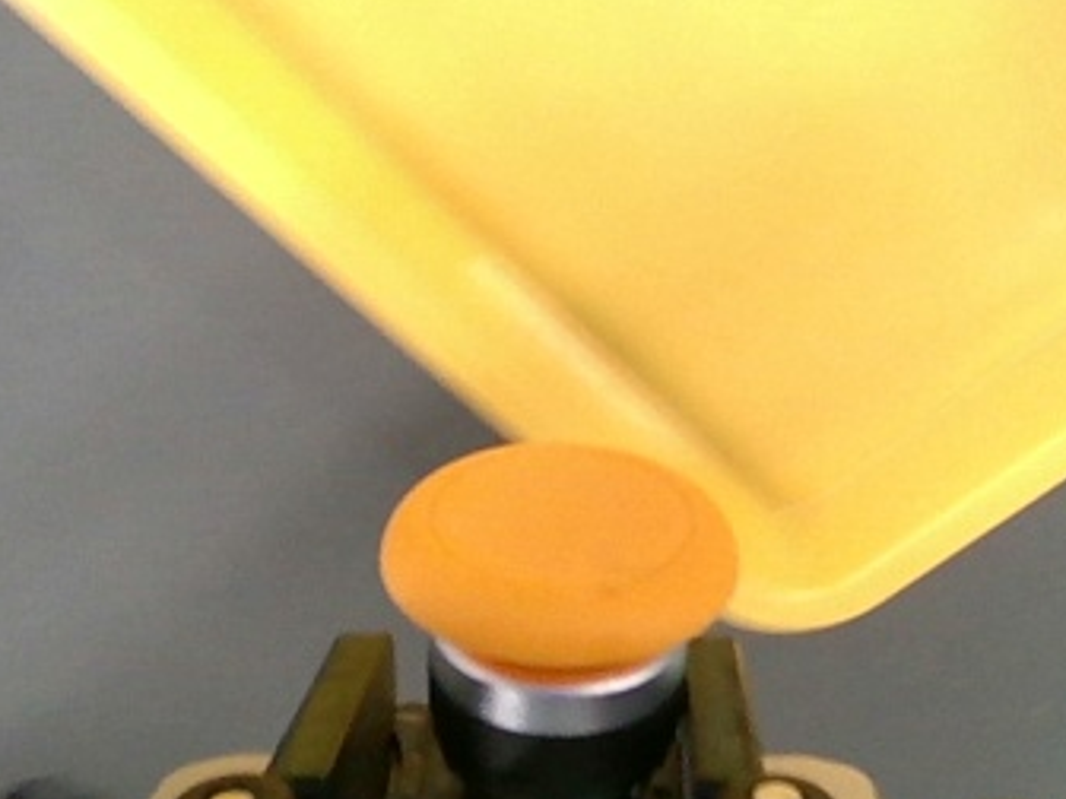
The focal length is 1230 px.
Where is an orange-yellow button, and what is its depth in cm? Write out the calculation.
Pixel: (550, 556)
Opposite edges: (382, 559), (734, 559)
Size in the image = 734 - 382 = 352 px
Actual size ~ 3.8 cm
Distance from the camera = focal length * actual size / size in the image = 1230 * 3.8 / 352 = 13.3 cm
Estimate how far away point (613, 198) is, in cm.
33.9
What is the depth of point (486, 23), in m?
0.317
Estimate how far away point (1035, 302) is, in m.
0.353
